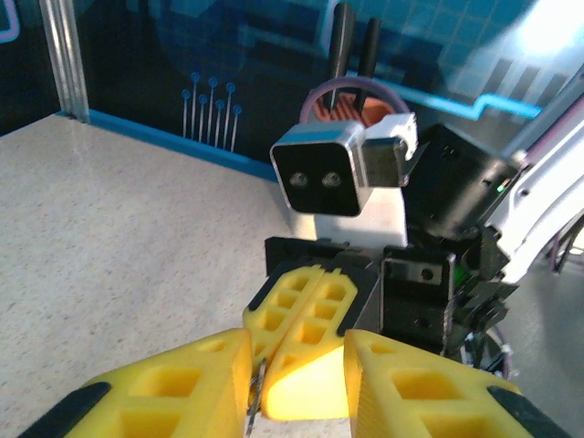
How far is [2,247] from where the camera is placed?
0.445 m

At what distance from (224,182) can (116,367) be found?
37.2 cm

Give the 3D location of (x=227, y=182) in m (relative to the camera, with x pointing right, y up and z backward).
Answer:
(-0.119, 0.068, -0.660)

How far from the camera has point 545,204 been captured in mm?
281

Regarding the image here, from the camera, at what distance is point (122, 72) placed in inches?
28.51

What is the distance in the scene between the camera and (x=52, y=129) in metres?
0.677

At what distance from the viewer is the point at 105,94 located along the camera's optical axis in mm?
766

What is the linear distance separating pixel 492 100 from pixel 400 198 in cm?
52.6

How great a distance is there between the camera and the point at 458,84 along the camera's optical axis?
1.918 feet

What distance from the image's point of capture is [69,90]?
743mm

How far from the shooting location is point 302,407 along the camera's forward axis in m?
0.126

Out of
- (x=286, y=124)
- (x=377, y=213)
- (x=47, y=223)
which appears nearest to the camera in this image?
(x=377, y=213)

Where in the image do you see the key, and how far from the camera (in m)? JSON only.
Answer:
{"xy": [257, 394], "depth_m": 0.122}

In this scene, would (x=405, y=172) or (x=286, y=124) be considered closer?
(x=405, y=172)

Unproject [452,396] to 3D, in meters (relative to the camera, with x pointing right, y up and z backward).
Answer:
(0.029, -0.032, -0.063)

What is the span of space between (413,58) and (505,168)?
0.449 m

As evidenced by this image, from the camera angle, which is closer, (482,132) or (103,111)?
(482,132)

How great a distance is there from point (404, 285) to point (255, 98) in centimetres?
58.1
